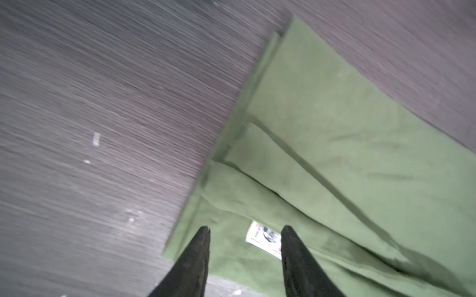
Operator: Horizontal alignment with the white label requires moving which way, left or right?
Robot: right
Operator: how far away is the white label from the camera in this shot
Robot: roughly 15.6 centimeters
